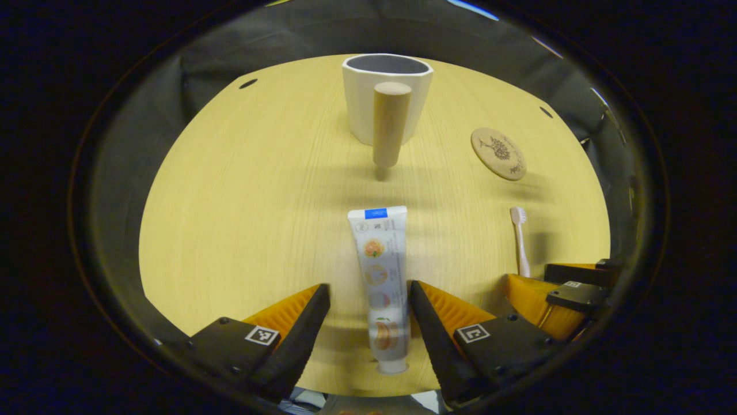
Input: I'm trying to tell which is farther from the camera, the wooden peg handle seen at 391,131 or pixel 331,221.
Output: pixel 331,221
Input: Let me know the depth of the coaster seen at 498,153.
Output: about 19.5 cm
Input: i need the depth for the toothbrush seen at 520,239
Output: about 14.5 cm
